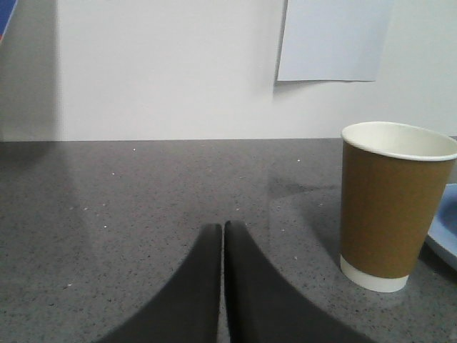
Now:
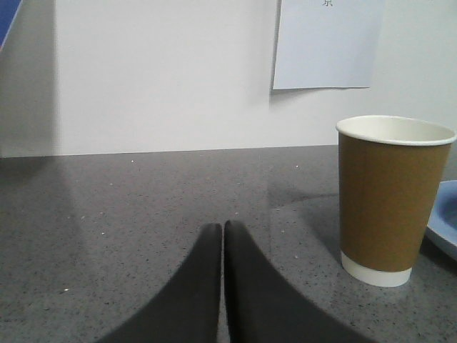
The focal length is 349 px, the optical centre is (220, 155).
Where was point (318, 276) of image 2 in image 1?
[316, 279]
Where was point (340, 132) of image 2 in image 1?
[344, 140]
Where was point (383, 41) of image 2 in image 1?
[391, 35]
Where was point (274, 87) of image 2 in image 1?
[278, 79]
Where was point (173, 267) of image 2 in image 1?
[175, 265]
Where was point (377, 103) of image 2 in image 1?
[382, 98]
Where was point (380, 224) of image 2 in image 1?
[381, 233]
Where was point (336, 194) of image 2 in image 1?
[338, 193]
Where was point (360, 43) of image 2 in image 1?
[368, 36]
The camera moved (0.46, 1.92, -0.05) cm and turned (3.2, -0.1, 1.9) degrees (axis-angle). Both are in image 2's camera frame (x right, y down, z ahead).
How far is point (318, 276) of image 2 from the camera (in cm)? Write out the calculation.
Match in image 1: (316, 279)
Lens distortion: small
Corrected for the turn = (316, 279) rotated by (-3.2, 0.1, -1.9) degrees = (323, 298)
Disparity in y = 298 − 276 = 22 px
Pixels from centre = 298 − 155 = 143 px
Depth = (focal length × move down − pixels from centre × move ahead) ÷ disparity = (349 × 1.92 − 143 × (-0.05)) ÷ 22 = (670.08 − (-7.15)) ÷ 22 = 677.23 ÷ 22 = 30.8 cm
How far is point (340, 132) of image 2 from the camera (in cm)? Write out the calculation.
Match in image 1: (344, 140)
Lens distortion: small
Corrected for the turn = (344, 140) rotated by (-3.2, 0.1, -1.9) degrees = (344, 155)
Disparity in y = 155 − 132 = 23 px
Pixels from centre = 155 − 155 = 0 px
Depth = (focal length × move down − pixels from centre × move ahead) ÷ disparity = (349 × 1.92 − 0 × (-0.05)) ÷ 23 = (670.08 − 0) ÷ 23 = 670.08 ÷ 23 = 29.1 cm
